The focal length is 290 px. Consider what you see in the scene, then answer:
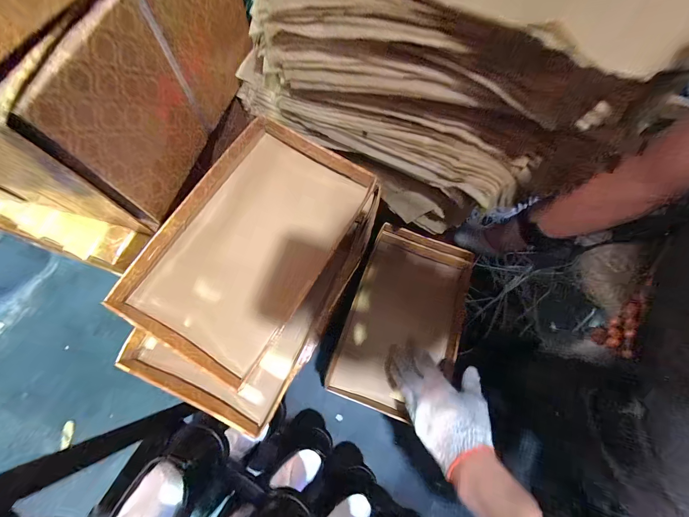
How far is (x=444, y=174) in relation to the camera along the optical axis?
42.2cm

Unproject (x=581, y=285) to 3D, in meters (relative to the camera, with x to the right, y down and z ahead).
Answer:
(0.404, 0.046, 0.497)

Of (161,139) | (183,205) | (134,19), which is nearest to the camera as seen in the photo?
(134,19)

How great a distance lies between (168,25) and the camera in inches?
12.69

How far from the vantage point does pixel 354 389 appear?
21.37 inches

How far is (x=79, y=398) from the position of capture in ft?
2.422

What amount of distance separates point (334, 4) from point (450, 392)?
1.634ft

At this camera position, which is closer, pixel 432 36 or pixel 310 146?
pixel 432 36

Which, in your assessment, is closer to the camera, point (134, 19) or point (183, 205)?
point (134, 19)

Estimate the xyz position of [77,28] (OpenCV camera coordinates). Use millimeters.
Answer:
(-220, -190, 241)

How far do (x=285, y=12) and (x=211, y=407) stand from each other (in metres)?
0.471

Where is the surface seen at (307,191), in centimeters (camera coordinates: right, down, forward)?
(-5.7, -10.4, 45.2)

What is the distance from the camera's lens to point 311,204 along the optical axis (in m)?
0.453

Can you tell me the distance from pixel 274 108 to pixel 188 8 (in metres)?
0.147

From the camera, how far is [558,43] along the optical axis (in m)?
0.236

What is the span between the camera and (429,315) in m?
0.619

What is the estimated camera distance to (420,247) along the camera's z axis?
25.17 inches

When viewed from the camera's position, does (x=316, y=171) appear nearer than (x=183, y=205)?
No

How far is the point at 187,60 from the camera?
0.363 m

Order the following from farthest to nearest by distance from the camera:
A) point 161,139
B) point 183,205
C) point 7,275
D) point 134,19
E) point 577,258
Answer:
point 7,275
point 577,258
point 183,205
point 161,139
point 134,19

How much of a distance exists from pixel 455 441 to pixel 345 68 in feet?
1.568

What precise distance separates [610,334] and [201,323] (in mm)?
620

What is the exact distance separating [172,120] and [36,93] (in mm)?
157
